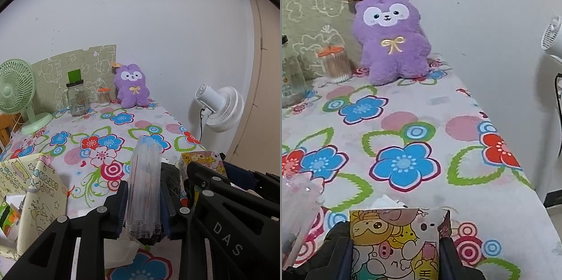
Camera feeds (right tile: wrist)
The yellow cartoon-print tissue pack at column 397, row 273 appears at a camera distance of 10.2 centimetres.
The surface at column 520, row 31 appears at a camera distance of 66.9 centimetres.
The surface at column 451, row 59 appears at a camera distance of 68.8 centimetres.
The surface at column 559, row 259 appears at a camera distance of 19.7 centimetres.
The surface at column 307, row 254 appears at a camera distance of 22.9 centimetres.
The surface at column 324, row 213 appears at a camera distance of 27.0 centimetres.
